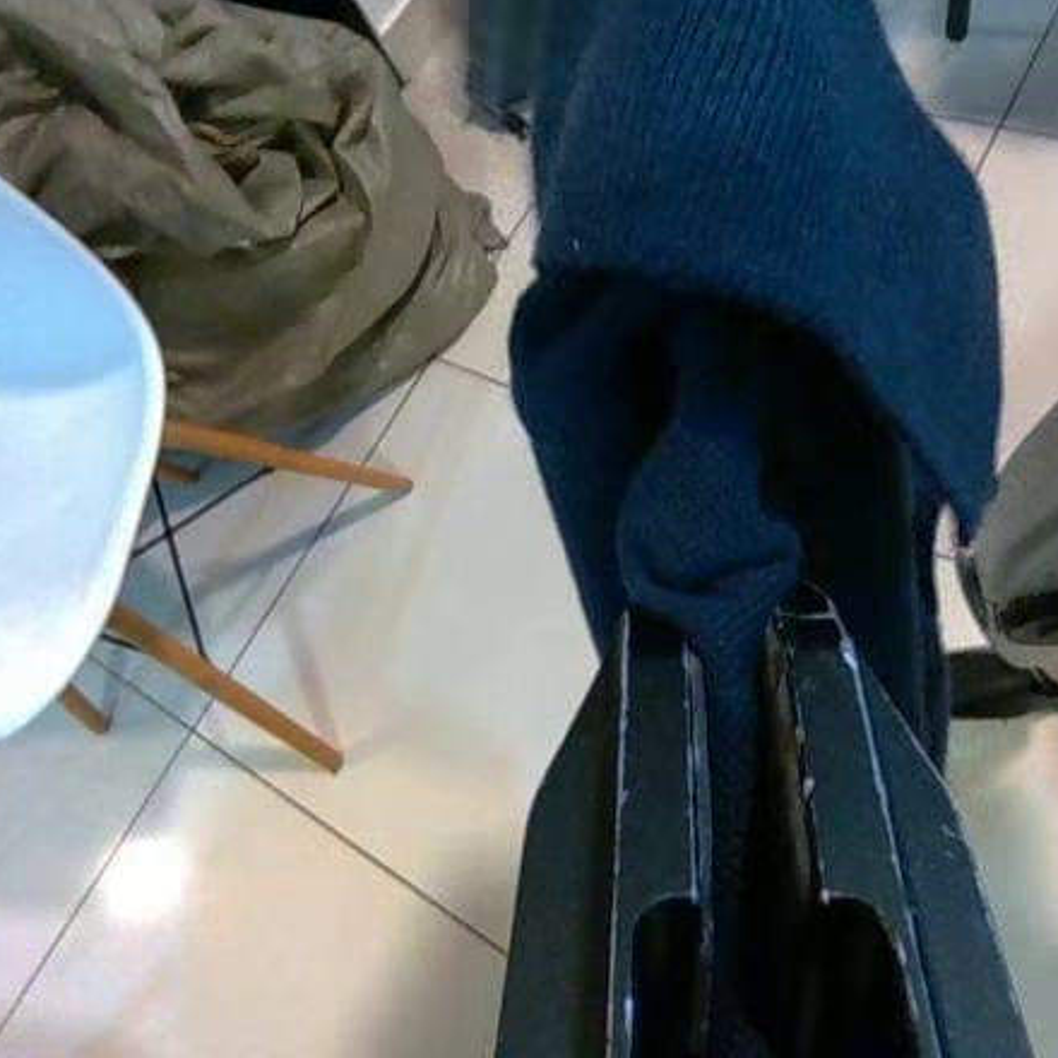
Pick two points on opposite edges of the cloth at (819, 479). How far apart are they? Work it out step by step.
Actual span ≈ 5.3 cm
Endpoints: (544, 479), (991, 479)
Apparent span = 991 - 544 = 447 px
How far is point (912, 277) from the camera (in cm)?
10.0
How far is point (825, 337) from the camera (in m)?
0.089
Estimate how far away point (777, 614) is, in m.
0.089
